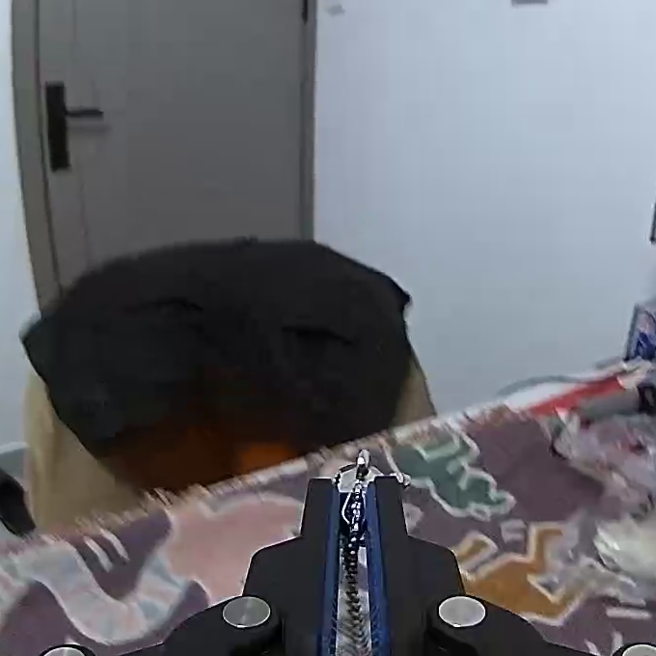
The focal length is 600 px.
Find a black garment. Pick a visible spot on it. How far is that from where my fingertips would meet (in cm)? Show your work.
Where the fingertips would meet: at (346, 496), depth ≈ 13.1 cm
Black garment: at (264, 338), depth ≈ 70.9 cm
Forward = object depth - fingertip depth = 70.9 - 13.1 = 57.8 cm
Right of the fingertips ≈ -9.9 cm
Down from the fingertips ≈ -3.8 cm
Total distance = √(forward² + right² + down²) = √(57.8² + (-9.9)² + (-3.8)²) = 58.8 cm
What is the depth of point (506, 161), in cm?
115.4
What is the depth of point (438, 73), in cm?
125.3
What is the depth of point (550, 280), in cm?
113.3
